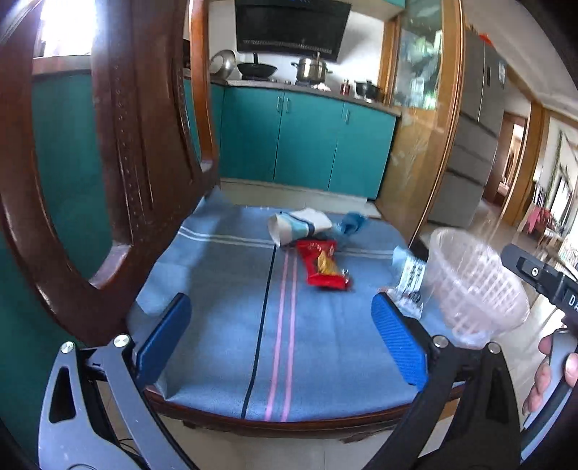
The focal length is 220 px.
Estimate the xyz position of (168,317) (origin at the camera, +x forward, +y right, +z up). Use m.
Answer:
(0.081, -0.047, -0.036)

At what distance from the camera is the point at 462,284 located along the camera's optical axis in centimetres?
24.0

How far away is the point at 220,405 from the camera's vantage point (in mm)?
143

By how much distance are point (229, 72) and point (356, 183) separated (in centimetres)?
133.3

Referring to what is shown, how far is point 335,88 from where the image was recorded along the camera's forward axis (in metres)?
1.644

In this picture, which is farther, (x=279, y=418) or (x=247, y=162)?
(x=247, y=162)

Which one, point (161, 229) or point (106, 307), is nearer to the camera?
point (106, 307)

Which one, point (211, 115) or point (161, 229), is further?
point (211, 115)

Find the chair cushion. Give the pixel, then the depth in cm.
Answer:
[217, 325], 22.7 cm

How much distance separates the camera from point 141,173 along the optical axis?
193 mm

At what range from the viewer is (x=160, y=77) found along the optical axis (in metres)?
0.199

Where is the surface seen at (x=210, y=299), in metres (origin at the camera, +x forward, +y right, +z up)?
(0.258, -0.086, -0.083)

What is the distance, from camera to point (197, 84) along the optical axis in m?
0.323

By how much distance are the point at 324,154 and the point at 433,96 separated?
0.906 m

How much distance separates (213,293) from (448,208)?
1980 millimetres

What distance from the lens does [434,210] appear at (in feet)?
5.004

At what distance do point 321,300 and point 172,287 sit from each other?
19.7cm

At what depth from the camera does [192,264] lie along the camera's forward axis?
306 millimetres
